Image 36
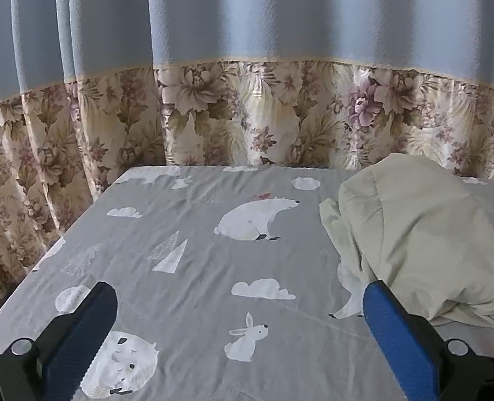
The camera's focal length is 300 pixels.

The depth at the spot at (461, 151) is 61.1 cm.
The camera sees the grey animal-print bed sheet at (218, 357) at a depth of 28.7 cm.
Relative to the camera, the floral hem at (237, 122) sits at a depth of 72.9 cm.
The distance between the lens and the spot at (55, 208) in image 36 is 77.9 cm.
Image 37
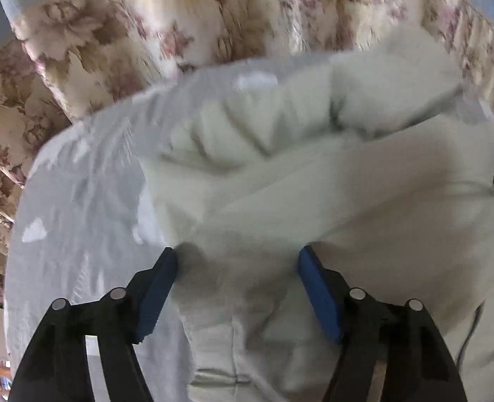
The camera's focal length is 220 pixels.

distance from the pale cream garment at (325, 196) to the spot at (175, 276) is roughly 9.1 cm
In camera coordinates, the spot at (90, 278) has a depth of 15.1 cm.
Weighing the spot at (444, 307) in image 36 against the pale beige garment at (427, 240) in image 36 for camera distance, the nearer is the spot at (444, 307) in image 36.
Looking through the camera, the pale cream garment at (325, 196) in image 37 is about 11.1 cm away.
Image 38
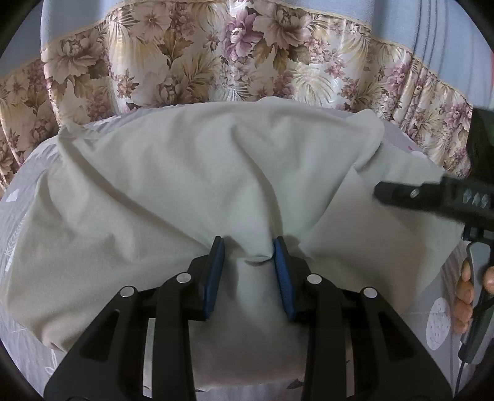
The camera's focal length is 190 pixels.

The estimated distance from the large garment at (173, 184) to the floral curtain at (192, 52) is 41.4 cm.
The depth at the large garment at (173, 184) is 12.1 cm.
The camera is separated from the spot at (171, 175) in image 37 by 13.8 cm.
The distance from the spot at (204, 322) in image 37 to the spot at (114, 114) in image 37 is 31.6 cm.
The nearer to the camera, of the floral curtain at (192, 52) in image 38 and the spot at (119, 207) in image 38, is the spot at (119, 207) in image 38.
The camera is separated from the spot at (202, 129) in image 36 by 73.2 cm.
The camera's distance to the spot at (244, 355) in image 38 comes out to 6.9 cm.
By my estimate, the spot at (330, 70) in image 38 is 35.2 cm from the camera.
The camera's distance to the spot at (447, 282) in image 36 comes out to 25.9 cm.
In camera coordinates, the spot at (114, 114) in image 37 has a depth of 27.2 cm.
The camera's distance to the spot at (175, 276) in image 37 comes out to 10.9 cm.
